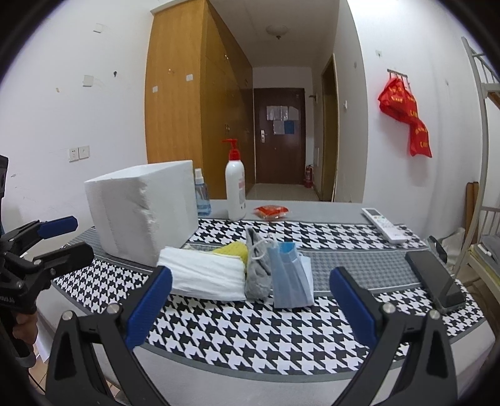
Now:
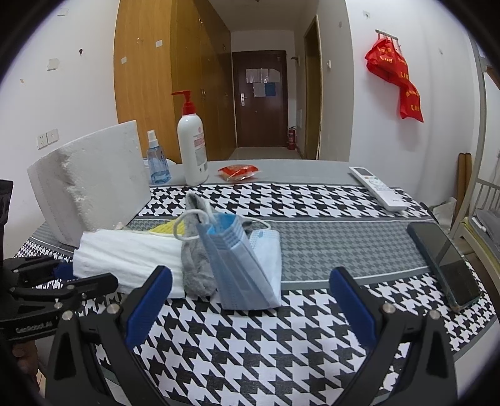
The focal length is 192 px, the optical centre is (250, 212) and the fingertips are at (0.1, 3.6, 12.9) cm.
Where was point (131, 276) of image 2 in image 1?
[208, 284]
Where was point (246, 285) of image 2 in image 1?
[297, 287]
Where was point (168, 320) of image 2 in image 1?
[233, 316]
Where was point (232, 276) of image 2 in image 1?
[288, 281]
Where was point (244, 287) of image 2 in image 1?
[295, 288]
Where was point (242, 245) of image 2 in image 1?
[298, 260]
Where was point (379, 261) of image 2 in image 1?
[381, 279]
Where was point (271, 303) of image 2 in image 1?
[309, 301]
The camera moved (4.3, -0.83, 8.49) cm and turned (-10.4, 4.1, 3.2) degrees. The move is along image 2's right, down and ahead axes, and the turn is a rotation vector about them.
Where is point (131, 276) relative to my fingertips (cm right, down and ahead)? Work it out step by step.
In image 1: (208, 284)
Lens distortion: too large to triangulate
Estimated depth ≈ 14.2 cm
Right of the camera ≈ -10.7 cm
Down from the camera ≈ 5.7 cm
Offset = (right, down, depth) - fingertips = (-10.7, 5.7, 14.2) - (0.1, 3.6, 12.9) = (-10.8, 2.1, 1.3) cm
Is that point where the fingertips would close? no
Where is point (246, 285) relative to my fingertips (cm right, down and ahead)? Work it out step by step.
In image 1: (297, 287)
Lens distortion: too large to triangulate
Estimated depth ≈ 12.8 cm
Right of the camera ≈ -0.2 cm
Down from the camera ≈ 5.1 cm
Offset = (right, down, depth) - fingertips = (-0.2, 5.1, 12.8) - (0.1, 3.6, 12.9) = (-0.3, 1.5, -0.1) cm
Is that point where the fingertips would close? maybe
